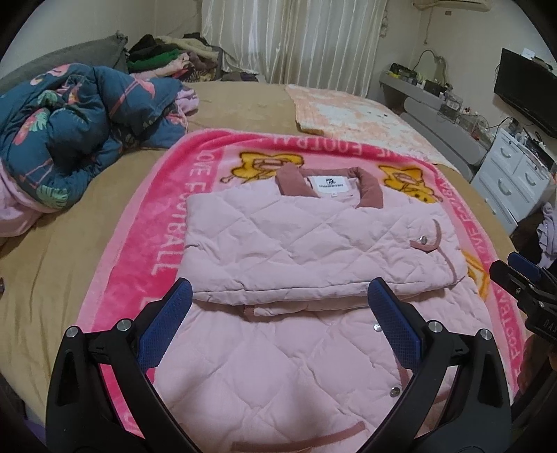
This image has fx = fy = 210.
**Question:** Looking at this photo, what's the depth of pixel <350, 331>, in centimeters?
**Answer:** Roughly 23.9 centimeters.

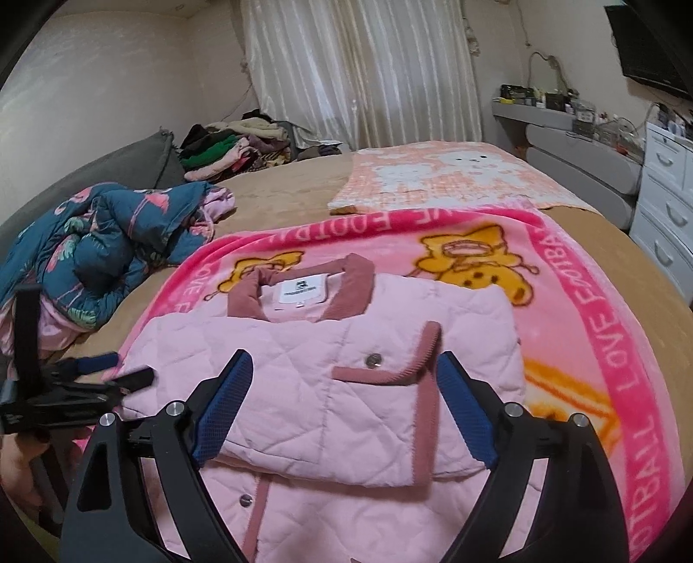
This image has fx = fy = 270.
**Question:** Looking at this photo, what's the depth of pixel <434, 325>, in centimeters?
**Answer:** Roughly 23.3 centimeters.

